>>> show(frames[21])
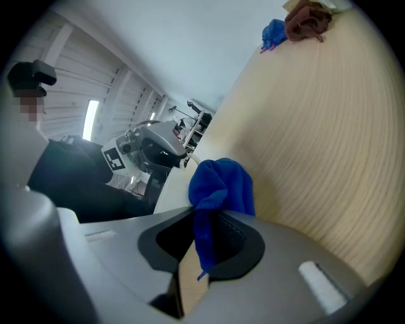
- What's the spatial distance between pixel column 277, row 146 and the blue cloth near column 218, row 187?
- 8.7cm.
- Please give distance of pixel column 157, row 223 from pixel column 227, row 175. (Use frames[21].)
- 8.9cm.
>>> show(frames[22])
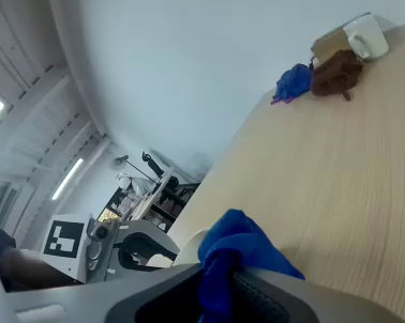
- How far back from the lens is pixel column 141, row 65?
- 122.0cm.
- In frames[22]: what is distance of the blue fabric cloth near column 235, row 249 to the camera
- 9.0cm.
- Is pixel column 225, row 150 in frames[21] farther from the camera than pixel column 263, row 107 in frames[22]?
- No.
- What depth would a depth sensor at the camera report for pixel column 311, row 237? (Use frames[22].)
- 14.9cm.
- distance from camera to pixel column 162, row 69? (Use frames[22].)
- 115.4cm.
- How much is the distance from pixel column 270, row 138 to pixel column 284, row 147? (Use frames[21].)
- 2.9cm.
